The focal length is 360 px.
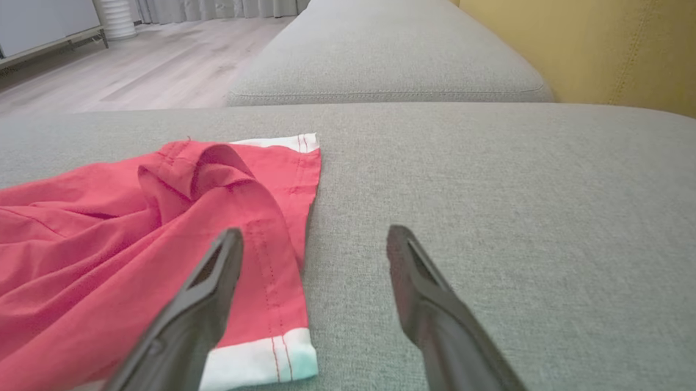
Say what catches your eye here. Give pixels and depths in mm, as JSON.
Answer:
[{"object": "garment", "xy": [23, 268], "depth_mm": 159}]

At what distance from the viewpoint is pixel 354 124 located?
353 millimetres

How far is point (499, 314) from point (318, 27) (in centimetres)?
86.0

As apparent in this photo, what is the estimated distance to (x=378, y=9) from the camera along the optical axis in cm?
105.4

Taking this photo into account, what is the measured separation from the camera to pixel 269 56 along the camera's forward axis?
718 millimetres

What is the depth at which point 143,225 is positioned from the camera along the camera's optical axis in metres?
0.173

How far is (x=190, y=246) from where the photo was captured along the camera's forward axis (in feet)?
0.537

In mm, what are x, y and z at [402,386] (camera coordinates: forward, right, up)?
(150, 23, -80)

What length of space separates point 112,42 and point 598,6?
3.386 meters

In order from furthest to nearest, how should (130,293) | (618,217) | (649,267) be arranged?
1. (618,217)
2. (649,267)
3. (130,293)

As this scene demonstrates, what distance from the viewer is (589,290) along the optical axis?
0.625 feet

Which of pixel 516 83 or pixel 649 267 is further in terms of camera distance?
pixel 516 83

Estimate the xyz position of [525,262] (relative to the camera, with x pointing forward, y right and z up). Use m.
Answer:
(0.204, 0.095, -0.037)

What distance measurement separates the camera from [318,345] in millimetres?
163

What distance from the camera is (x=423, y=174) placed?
27.3 centimetres

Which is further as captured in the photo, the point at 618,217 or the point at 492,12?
the point at 492,12

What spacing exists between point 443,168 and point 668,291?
144 millimetres

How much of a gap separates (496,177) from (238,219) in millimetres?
187
